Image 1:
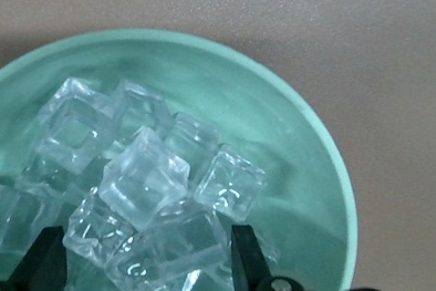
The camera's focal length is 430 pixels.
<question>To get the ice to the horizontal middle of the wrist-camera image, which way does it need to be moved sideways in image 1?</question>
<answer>right</answer>
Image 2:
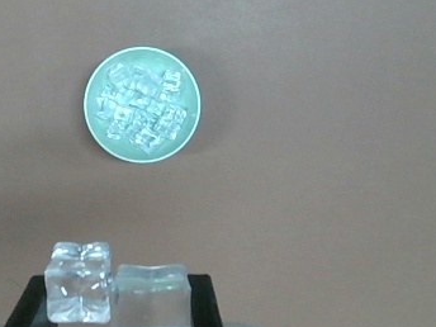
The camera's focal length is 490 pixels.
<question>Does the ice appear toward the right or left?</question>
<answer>left</answer>
